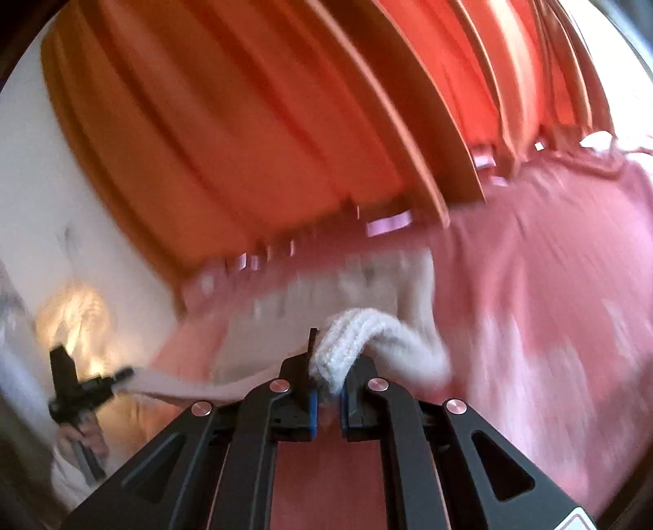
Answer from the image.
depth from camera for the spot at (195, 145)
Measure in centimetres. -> 56.0
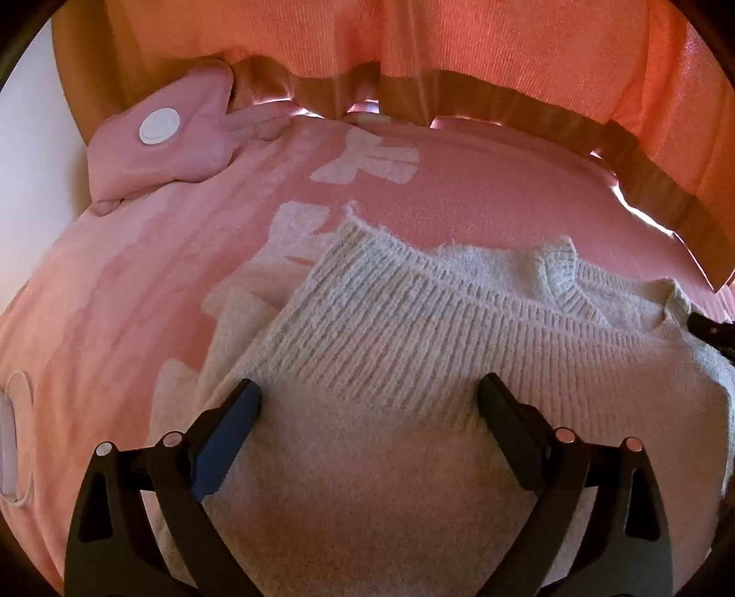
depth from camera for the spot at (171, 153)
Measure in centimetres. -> 22.0
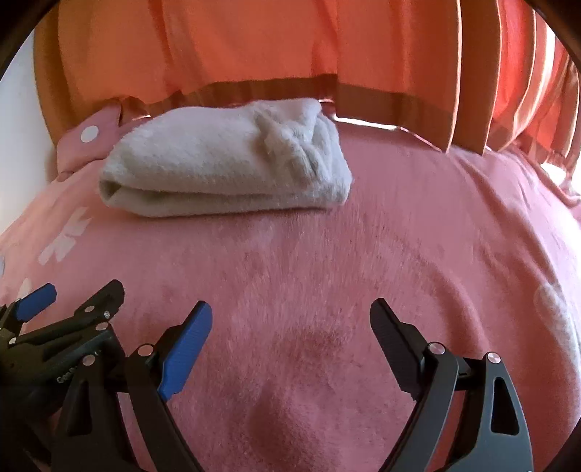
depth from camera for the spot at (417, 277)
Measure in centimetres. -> 13.0
